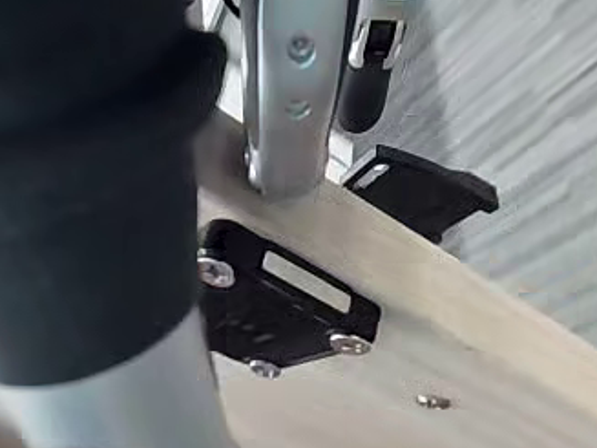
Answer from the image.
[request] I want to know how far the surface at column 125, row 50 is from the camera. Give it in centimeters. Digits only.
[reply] 5.3
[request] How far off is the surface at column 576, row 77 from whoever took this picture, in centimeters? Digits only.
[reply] 134.3
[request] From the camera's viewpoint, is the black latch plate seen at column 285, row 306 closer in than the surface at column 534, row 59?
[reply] yes
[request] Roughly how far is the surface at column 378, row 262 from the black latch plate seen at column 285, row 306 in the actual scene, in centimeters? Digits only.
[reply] 2.6
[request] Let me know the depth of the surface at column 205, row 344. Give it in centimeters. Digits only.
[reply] 7.4
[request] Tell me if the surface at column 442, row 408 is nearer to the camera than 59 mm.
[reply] no
